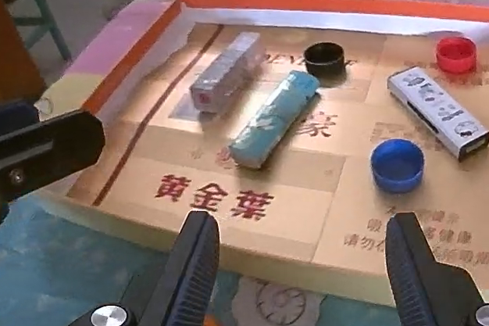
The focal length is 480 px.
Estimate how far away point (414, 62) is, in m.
0.35
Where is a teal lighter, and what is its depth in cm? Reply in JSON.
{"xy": [274, 117], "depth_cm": 30.7}
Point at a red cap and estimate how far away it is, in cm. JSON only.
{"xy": [456, 55], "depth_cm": 34.5}
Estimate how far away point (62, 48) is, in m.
1.68
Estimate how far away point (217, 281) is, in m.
0.24
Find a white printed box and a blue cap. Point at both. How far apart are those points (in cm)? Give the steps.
White printed box: pixel (438, 113), depth ≈ 29.1 cm
Blue cap: pixel (397, 164), depth ≈ 27.3 cm
Offset in the image plane ≈ 4.1 cm
Depth offset = 29.1 − 27.3 = 1.8 cm
Distance = √(offset in the image plane² + depth offset²) = √(4.1² + 1.8²) = 4.5 cm
